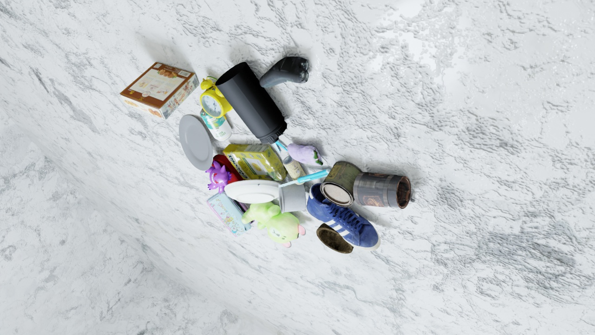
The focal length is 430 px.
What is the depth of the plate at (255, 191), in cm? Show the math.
Edges: (225, 191), (279, 191)
True size across the line of sight ≈ 16.3 cm
Size in pixels = 279 - 225 = 54 px
Distance = focal length * true size / size in pixels = 430 * 16.3 / 54 = 129.8 cm
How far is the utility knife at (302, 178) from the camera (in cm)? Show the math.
Edges: (279, 187), (329, 171)
True size across the line of sight ≈ 14.0 cm
Size in pixels = sqrt((329 - 279)^2 + (187 - 171)^2) = 52 px
Distance = focal length * true size / size in pixels = 430 * 14.0 / 52 = 115.8 cm
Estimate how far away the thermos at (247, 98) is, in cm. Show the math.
Edges: (227, 71), (278, 138)
True size across the line of sight ≈ 19.8 cm
Size in pixels = sqrt((278 - 227)^2 + (138 - 71)^2) = 84 px
Distance = focal length * true size / size in pixels = 430 * 19.8 / 84 = 101.4 cm
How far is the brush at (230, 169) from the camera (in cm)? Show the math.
Edges: (216, 154), (236, 181)
True size across the line of sight ≈ 10.7 cm
Size in pixels = sqrt((236 - 216)^2 + (181 - 154)^2) = 34 px
Distance = focal length * true size / size in pixels = 430 * 10.7 / 34 = 135.3 cm
